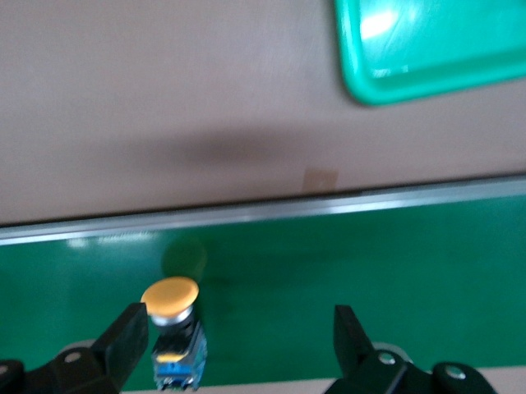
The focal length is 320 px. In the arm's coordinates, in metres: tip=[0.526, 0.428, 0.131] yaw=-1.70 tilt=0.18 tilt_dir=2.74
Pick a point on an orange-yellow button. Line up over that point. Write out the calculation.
Orange-yellow button: pixel (170, 295)
Where the gripper would land: (253, 255)
Gap right in the picture ≈ -0.056 m
Gap up in the picture ≈ -0.023 m
Picture right, in the arm's axes = (cos(yaw), sin(yaw)) = (cos(-1.70), sin(-1.70)) = (-0.129, -0.992)
Picture up, in the arm's axes = (-sin(yaw), cos(yaw)) = (0.992, -0.129)
Move = gap right × picture right + gap up × picture up = -0.056 × (-0.129, -0.992) + (-0.023) × (0.992, -0.129) = (-0.016, 0.059) m
New position = tip + move = (0.526, 0.428) + (-0.016, 0.059) = (0.510, 0.487) m
Length of the move = √((-0.016)² + 0.059²) = 0.061 m
Already lined up (within 0.02 m)? 0.061 ≥ 0.02, so no
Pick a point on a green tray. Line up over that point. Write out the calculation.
Green tray: pixel (408, 49)
Where the gripper would land: (253, 255)
Gap right in the picture ≈ 0.119 m
Gap up in the picture ≈ 0.144 m
Picture right, in the arm's axes = (cos(yaw), sin(yaw)) = (cos(-1.70), sin(-1.70)) = (-0.129, -0.992)
Picture up, in the arm's axes = (-sin(yaw), cos(yaw)) = (0.992, -0.129)
Move = gap right × picture right + gap up × picture up = 0.119 × (-0.129, -0.992) + 0.144 × (0.992, -0.129) = (0.127, -0.137) m
New position = tip + move = (0.526, 0.428) + (0.127, -0.137) = (0.653, 0.291) m
Length of the move = √(0.127² + (-0.137)²) = 0.187 m
Already lined up (within 0.02 m)? 0.187 ≥ 0.02, so no
